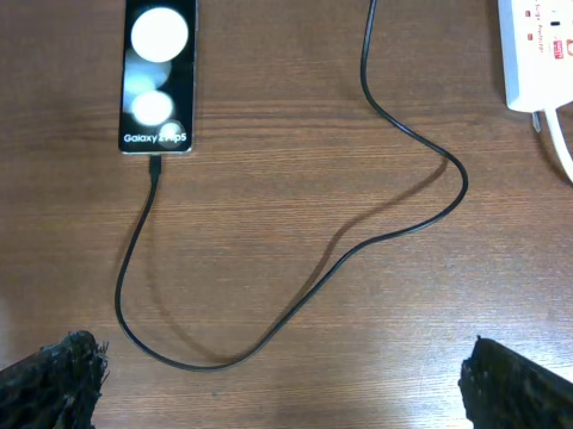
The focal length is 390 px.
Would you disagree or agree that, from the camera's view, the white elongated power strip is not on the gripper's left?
agree
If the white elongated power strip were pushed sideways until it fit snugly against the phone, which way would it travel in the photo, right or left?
left
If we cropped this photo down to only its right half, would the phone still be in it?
no
